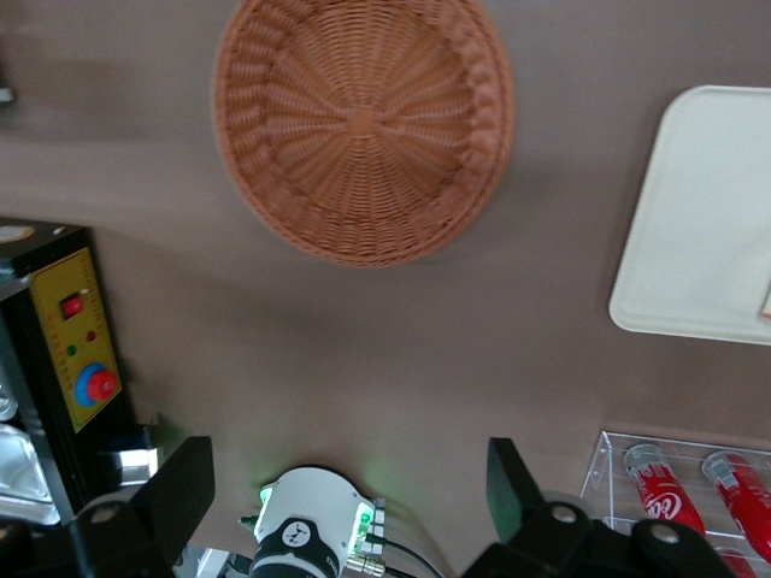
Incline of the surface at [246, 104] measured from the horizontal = 56 degrees
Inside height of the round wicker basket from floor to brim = 1.7 in
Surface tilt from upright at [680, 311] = 89 degrees
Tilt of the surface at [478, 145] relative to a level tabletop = 56 degrees
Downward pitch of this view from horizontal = 63 degrees
